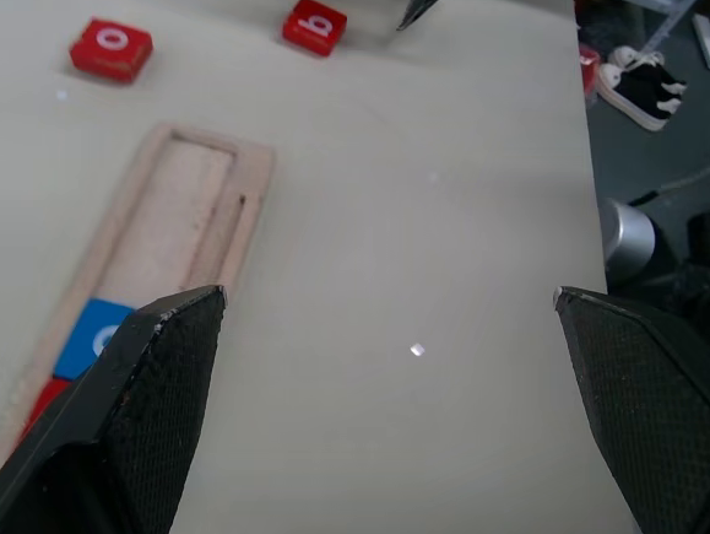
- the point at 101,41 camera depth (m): 0.227
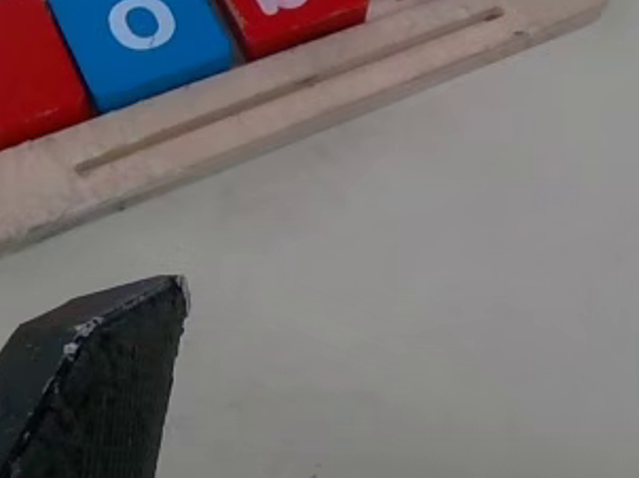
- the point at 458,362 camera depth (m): 0.157
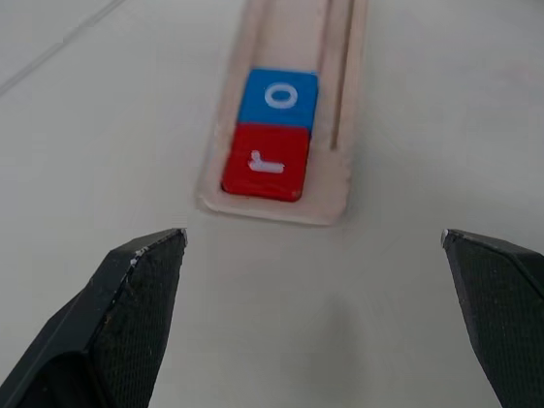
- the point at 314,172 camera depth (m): 0.147
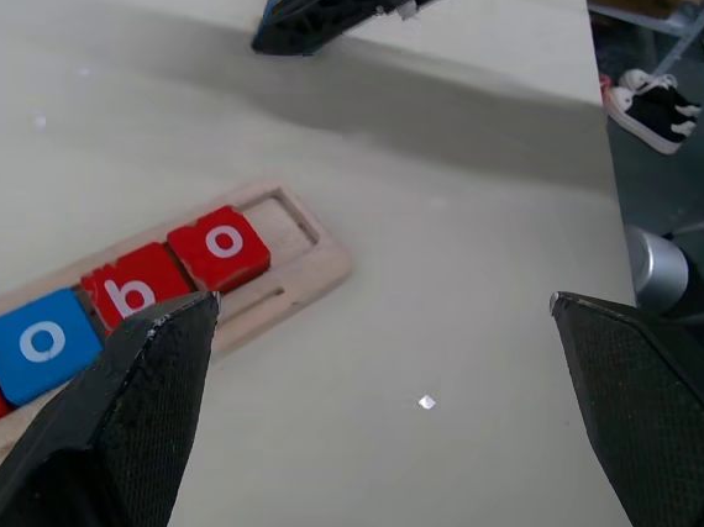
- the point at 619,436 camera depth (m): 0.078
